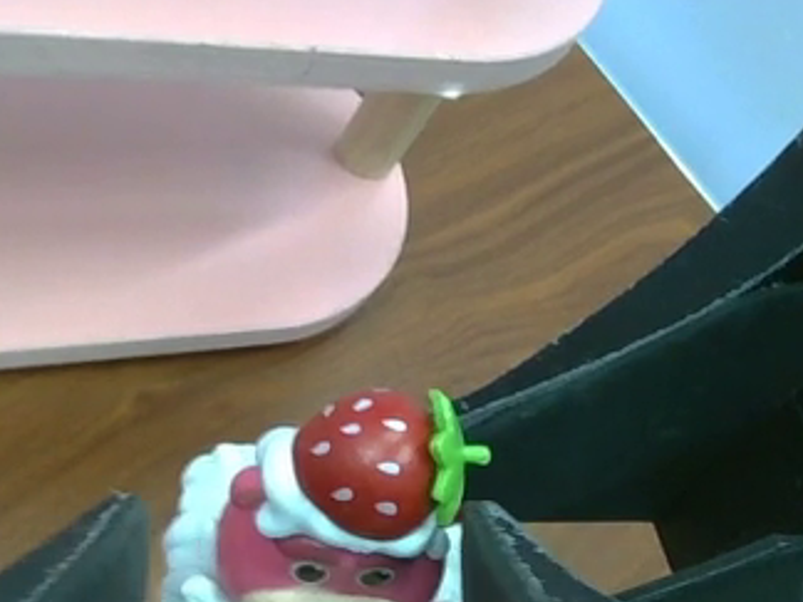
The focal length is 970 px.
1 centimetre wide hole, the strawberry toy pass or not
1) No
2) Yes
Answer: 1)
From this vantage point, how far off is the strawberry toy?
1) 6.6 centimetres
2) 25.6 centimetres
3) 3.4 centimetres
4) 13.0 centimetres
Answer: 4)
